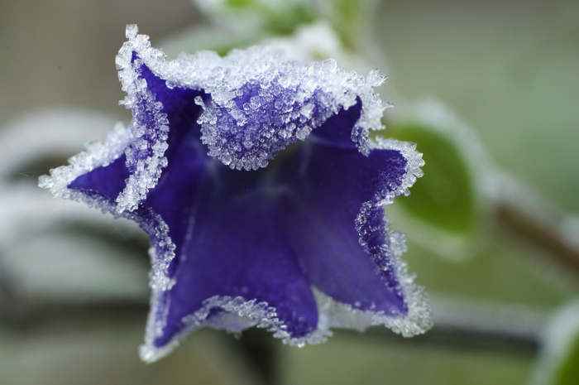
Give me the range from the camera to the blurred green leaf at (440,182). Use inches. 4.8 in
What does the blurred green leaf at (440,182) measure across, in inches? 0.4 in
